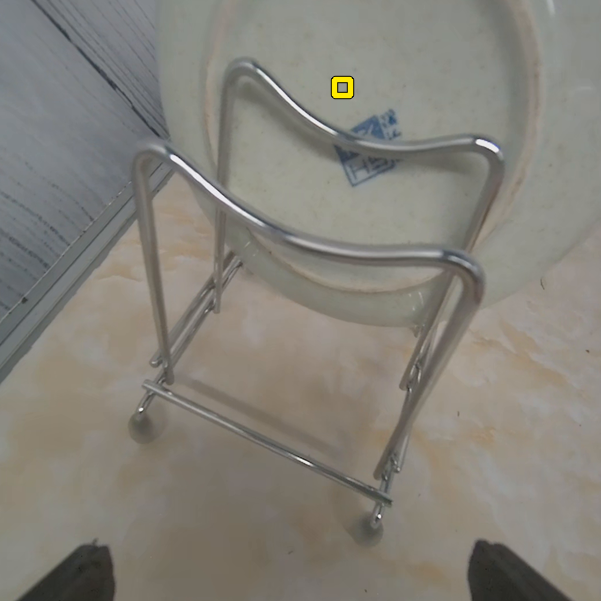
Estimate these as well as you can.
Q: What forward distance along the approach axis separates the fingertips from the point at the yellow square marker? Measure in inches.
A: Roughly 2.7 inches
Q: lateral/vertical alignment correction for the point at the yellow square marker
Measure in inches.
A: Right by 0.7 inches, up by 3.8 inches
